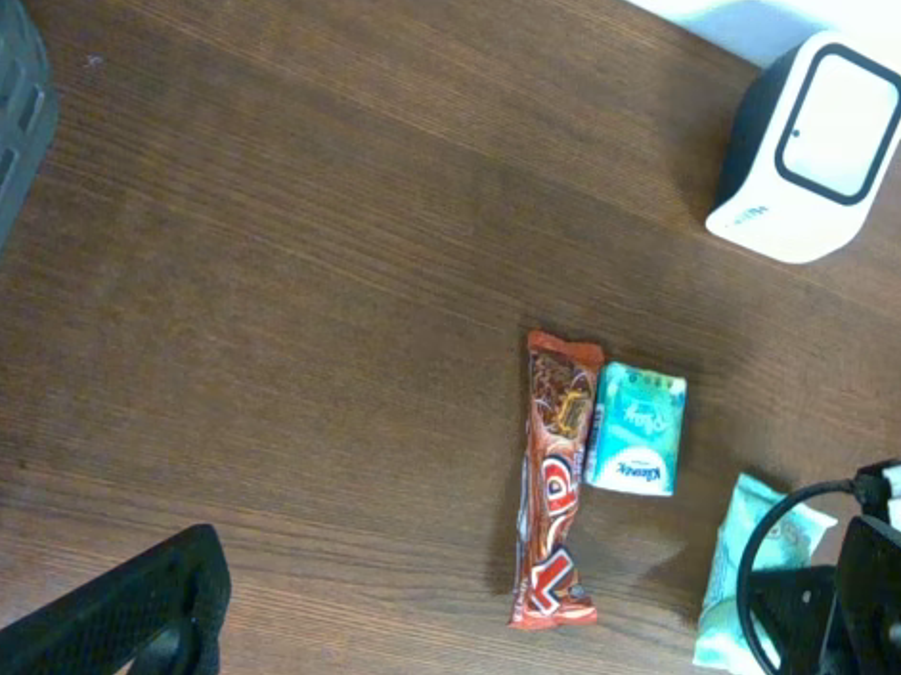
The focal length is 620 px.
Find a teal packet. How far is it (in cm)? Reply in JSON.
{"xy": [639, 408], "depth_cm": 37.8}
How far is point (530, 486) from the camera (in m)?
0.373
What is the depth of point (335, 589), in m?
0.348
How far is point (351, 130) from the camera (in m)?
0.376
